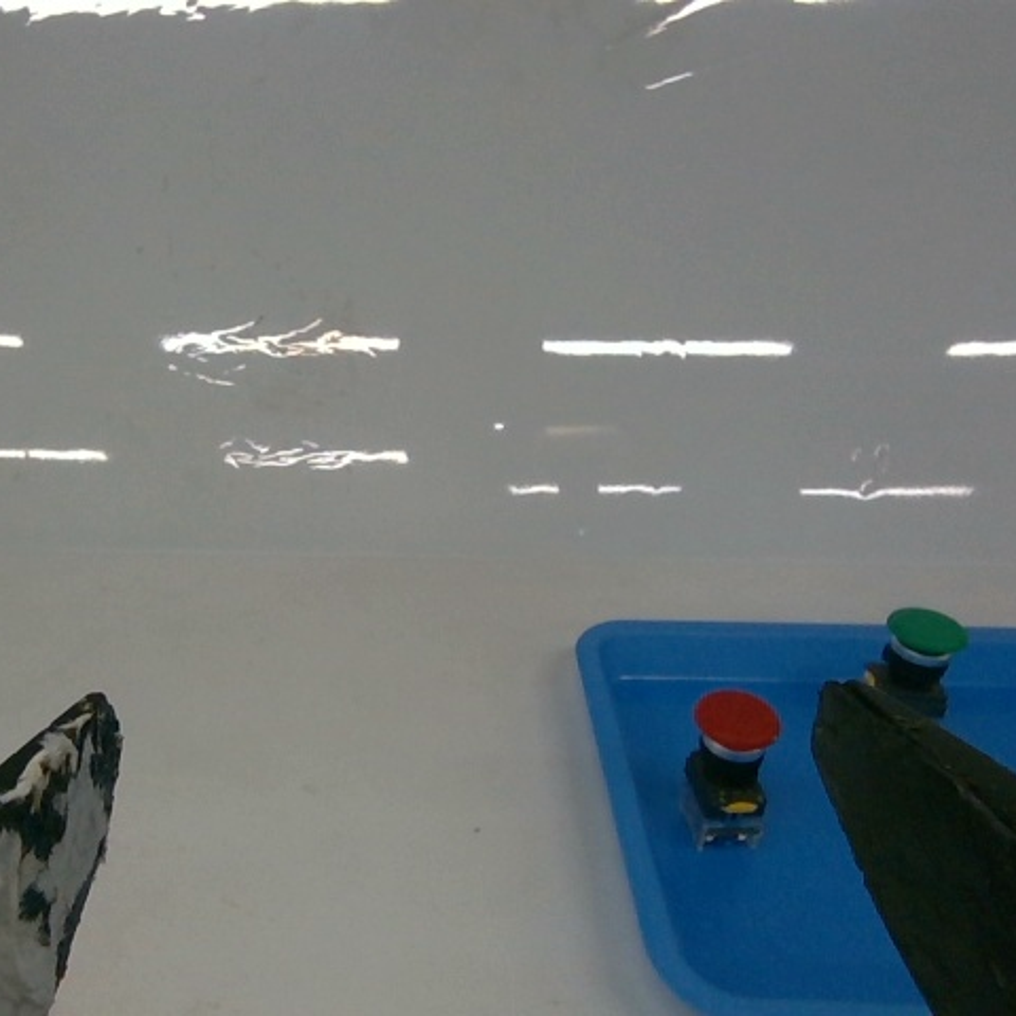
[request] To grab the green button at (928, 633) from the side while staying clear of the red button at (741, 720), approach from its left or right side, camera's view?
[reply] Right.
[request] If the arm must stay on the far side of the green button at (928, 633) from the red button at (741, 720), which side of the green button at (928, 633) should it be on, left or right?
[reply] Right.
